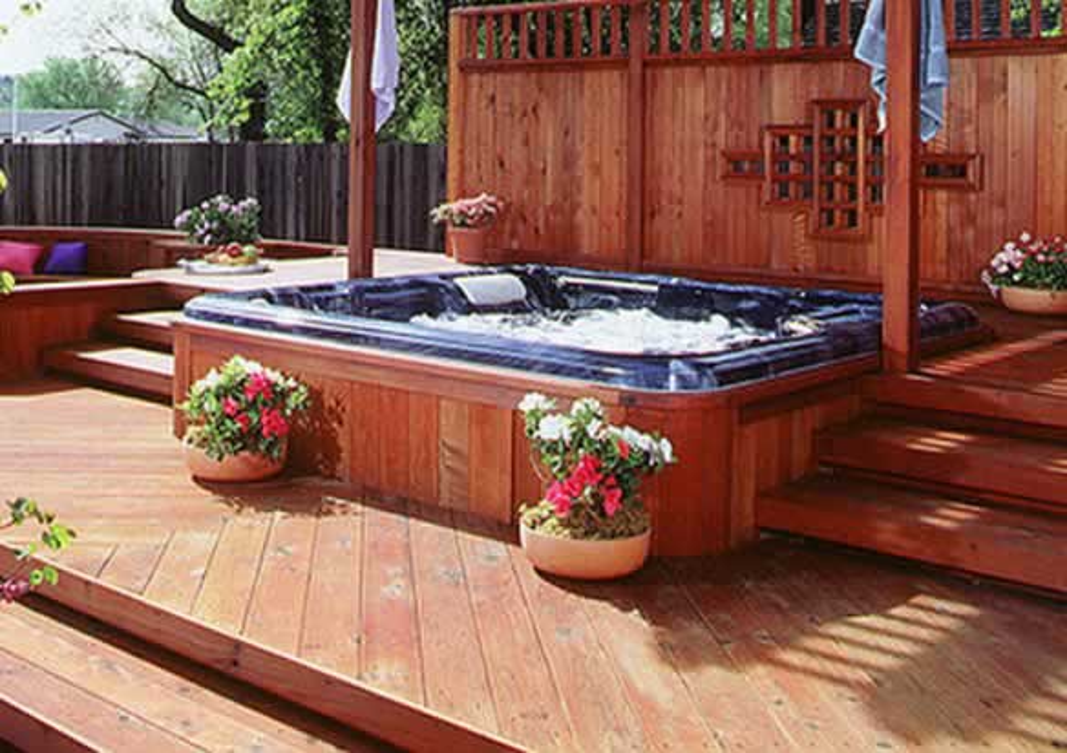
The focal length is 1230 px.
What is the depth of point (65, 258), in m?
10.000
